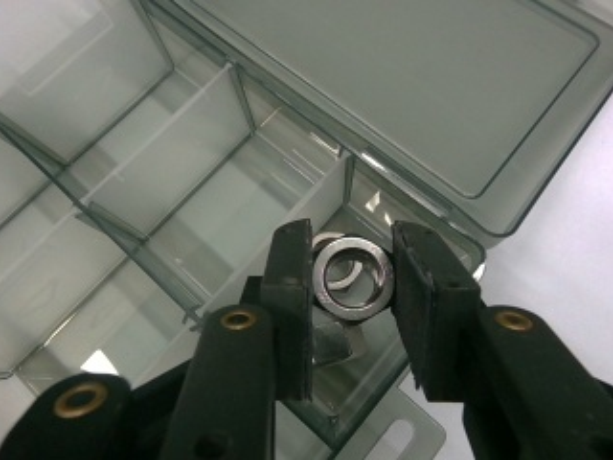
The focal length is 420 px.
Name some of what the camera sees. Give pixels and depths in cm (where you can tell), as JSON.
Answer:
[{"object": "metal ring", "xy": [351, 275]}, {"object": "open plastic box", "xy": [104, 192], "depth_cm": 12.5}]

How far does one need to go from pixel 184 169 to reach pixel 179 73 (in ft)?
0.188

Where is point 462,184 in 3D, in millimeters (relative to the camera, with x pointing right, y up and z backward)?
(60, 17, -158)

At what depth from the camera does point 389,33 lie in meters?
0.181

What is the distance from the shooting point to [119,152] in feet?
0.565

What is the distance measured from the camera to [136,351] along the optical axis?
0.148 meters

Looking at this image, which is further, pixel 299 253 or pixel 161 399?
pixel 299 253

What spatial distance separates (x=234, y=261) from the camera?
15.5 centimetres

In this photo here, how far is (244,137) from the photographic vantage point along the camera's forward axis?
6.55 inches

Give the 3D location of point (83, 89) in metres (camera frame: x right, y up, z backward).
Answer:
(-0.082, 0.052, -0.154)

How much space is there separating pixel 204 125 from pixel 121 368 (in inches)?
3.51

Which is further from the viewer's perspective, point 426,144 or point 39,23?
point 39,23

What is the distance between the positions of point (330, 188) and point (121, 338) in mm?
92

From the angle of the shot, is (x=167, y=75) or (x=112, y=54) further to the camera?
(x=167, y=75)

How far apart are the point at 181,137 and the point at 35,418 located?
0.323 ft

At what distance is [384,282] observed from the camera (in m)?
0.095

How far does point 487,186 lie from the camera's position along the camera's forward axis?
15.7 cm

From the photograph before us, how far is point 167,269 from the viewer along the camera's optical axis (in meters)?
0.156
